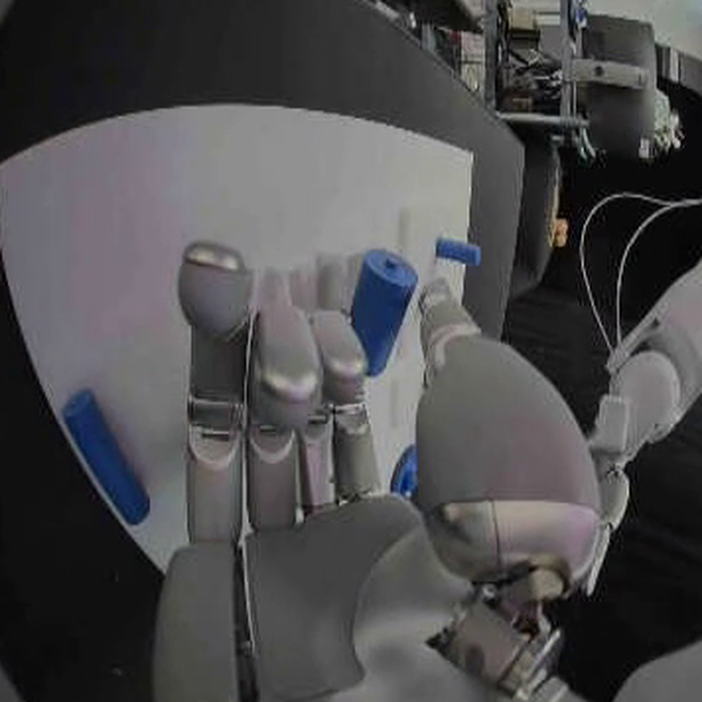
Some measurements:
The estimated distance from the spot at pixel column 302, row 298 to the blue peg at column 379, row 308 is 4.5 cm.
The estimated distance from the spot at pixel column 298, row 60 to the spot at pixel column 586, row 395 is 204.1 cm.
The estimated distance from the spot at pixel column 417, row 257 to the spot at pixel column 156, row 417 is 21.2 cm.
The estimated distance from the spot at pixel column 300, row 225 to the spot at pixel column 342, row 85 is 7.6 cm.
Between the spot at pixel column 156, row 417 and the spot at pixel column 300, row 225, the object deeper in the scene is the spot at pixel column 300, row 225.
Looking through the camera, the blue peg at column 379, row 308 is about 15.5 cm away.
